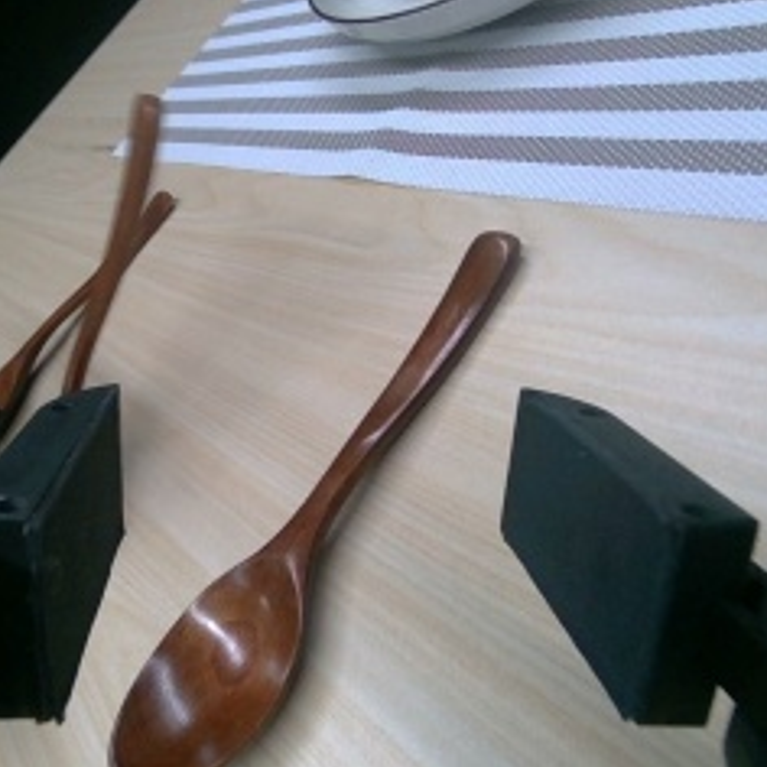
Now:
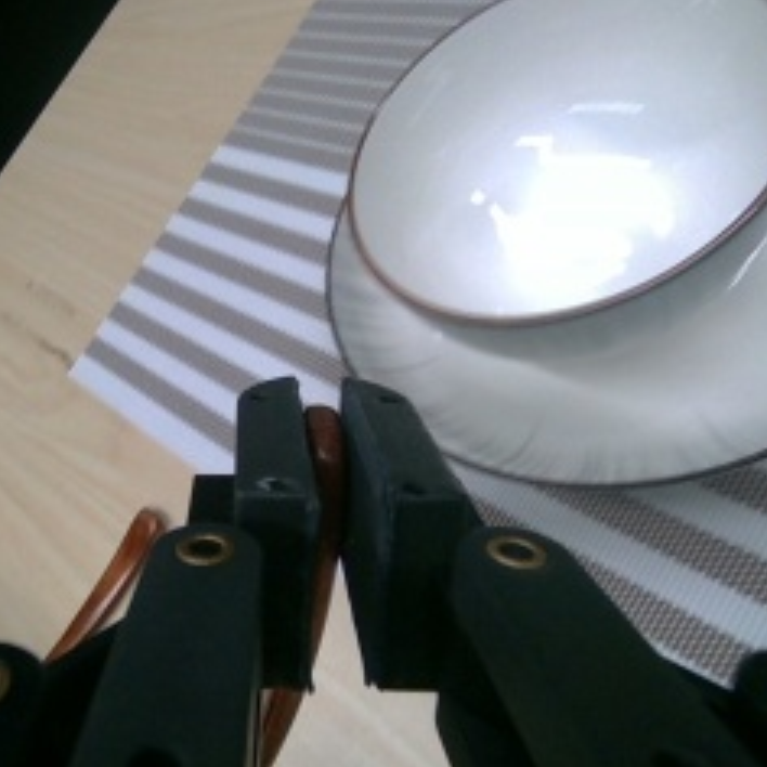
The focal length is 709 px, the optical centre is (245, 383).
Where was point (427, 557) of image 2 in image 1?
on the gripper
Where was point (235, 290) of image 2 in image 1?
[249, 60]
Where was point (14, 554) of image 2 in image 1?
[52, 270]
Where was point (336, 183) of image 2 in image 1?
out of view
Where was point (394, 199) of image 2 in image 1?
out of view
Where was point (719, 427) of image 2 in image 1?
out of view
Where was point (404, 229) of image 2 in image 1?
out of view
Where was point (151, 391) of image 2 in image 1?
[175, 138]
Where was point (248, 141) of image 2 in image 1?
out of view
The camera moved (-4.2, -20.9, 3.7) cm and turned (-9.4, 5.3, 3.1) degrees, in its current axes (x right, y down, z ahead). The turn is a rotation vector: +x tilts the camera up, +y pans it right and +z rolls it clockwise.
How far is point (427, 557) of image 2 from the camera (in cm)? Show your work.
Match in image 1: it moves with the camera, so can't triangulate
Depth ≈ 7.4 cm
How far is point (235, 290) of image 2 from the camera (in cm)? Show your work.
Match in image 1: (249, 60)
Lens distortion: small
Without the rotation = (249, 60) rotated by (9.4, -5.3, -3.1) degrees = (158, -93)
Disparity in y = -93 - 290 = -383 px
Pixels from centre = -93 - 383 = -476 px
Depth = (focal length · move down - pixels from centre · move ahead) / disparity = (709 · (-20.9) - (-476) · 3.7) / (-383) = (-14818.1 - (-1761.2)) / (-383) = -13056.9 / (-383) = 34.1 cm
